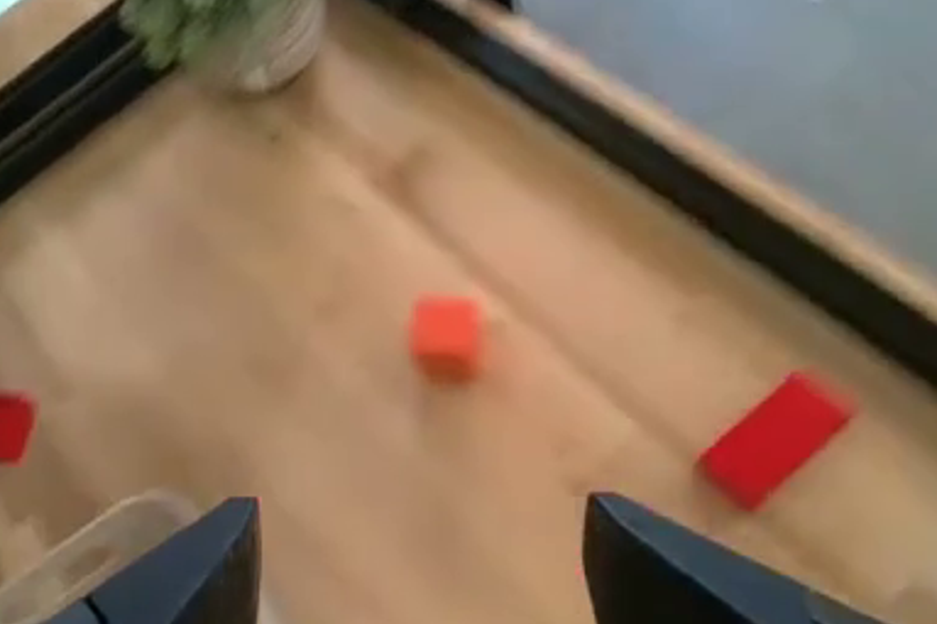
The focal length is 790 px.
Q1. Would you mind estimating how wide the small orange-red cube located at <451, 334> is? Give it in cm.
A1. About 3.2 centimetres.

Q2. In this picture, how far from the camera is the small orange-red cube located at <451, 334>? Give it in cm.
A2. About 37.6 centimetres.

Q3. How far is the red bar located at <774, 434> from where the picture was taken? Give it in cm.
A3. About 33.6 centimetres.

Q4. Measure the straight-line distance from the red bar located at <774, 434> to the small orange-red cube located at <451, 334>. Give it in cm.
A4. About 14.6 centimetres.

